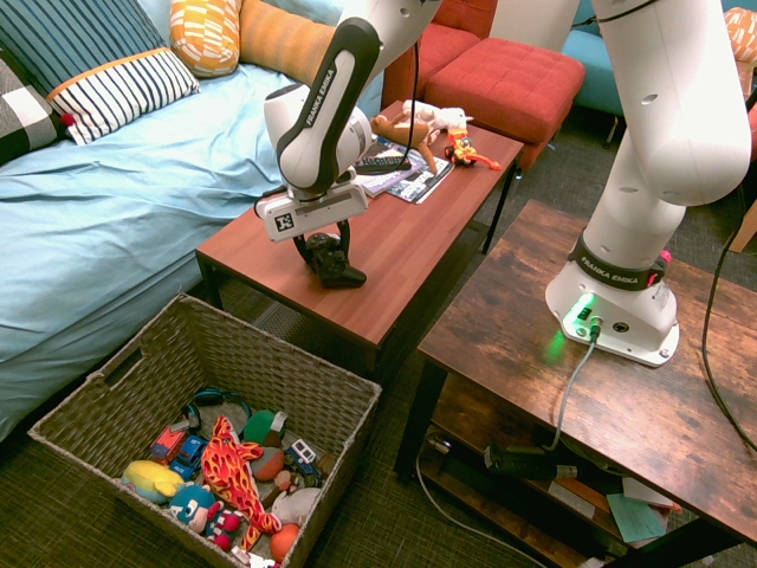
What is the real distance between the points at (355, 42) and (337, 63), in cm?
3.5
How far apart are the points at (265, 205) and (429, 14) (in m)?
0.420
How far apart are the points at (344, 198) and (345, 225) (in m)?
0.059
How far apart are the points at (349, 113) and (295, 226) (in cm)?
30.1
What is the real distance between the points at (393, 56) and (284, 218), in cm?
36.4
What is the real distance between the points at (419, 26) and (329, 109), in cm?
15.3
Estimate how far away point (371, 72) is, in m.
0.590
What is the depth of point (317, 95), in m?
0.615
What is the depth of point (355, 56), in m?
0.576
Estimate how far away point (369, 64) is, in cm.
57.8
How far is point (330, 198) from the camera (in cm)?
86.6
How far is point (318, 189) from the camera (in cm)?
69.8
